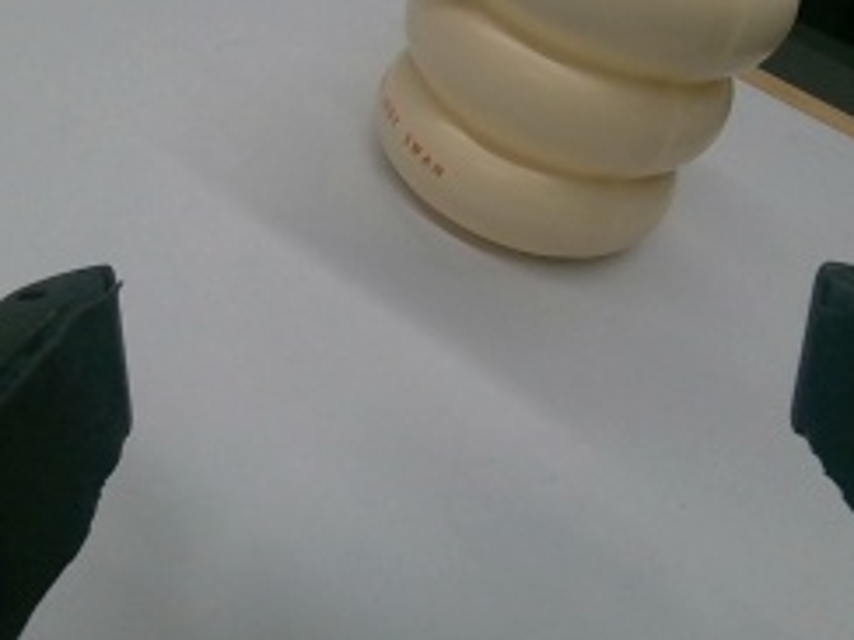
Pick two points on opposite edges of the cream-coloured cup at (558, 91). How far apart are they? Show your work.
Real size ≈ 8.9 cm
Endpoints: (407, 29), (698, 149)
Size in the image = √((698 - 407)² + (149 - 29)²) = 315 px
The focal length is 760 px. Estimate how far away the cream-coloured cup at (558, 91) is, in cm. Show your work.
Distance = focal length · real size / size in the image = 760 · 8.9 / 315 = 21.5 cm
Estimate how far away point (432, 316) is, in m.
0.210
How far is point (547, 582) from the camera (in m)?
0.162
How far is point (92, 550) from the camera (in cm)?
13.9
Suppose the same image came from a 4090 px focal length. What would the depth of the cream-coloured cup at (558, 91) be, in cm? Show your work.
Distance = focal length · real size / size in the image = 4090 · 8.9 / 315 = 115.6 cm
